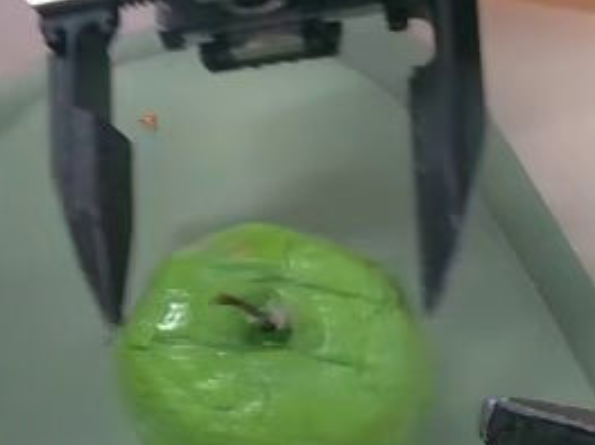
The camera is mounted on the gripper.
Determine the distance from pixel <358, 100> to pixel <78, 434>. I need it in m. No need to be exact.
~0.14m
Estimate how far from the lens pixel <5, 147> is. I need it in m. No need to be exact.
Roughly 0.29m from the viewpoint.
Find the depth of pixel <584, 177>. I need it in m. No need to be exact.
Its depth is about 0.29m.
From the camera, how far is pixel <78, 434>? I need it in m. No need to be exact.
Maybe 0.23m.
Can you estimate how far pixel <584, 177> is from pixel <100, 84>? I need it in m. No need to be exact.
Looks like 0.15m.
